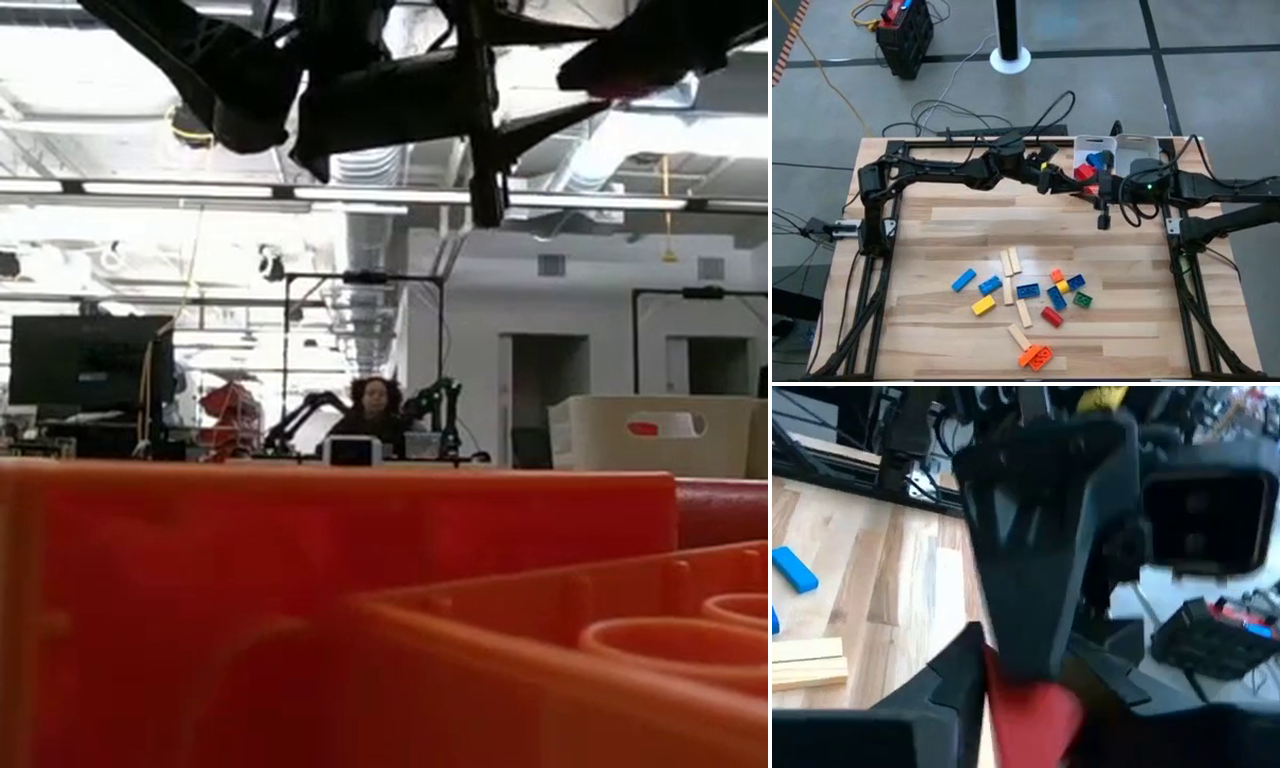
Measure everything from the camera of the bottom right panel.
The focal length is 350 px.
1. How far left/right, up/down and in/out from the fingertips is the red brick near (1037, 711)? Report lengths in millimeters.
2 millimetres right / 3 millimetres down / 30 millimetres back
